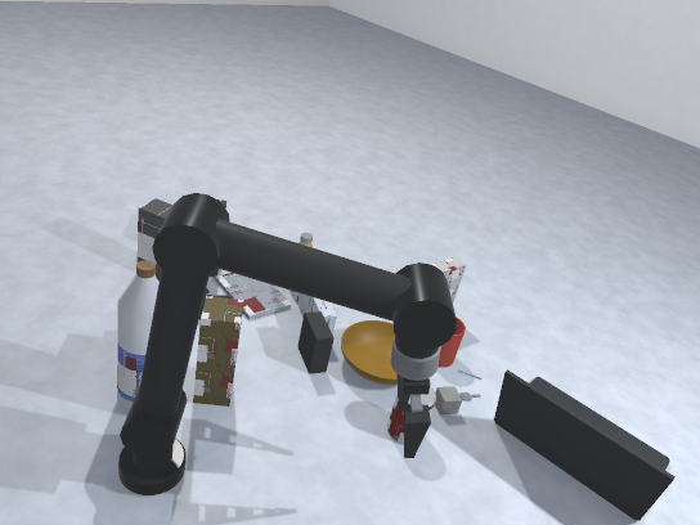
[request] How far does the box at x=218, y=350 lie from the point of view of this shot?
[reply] The depth is 1.13 meters.
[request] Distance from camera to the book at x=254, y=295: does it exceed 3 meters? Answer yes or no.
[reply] no
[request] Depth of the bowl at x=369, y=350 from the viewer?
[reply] I'd say 1.43 meters.
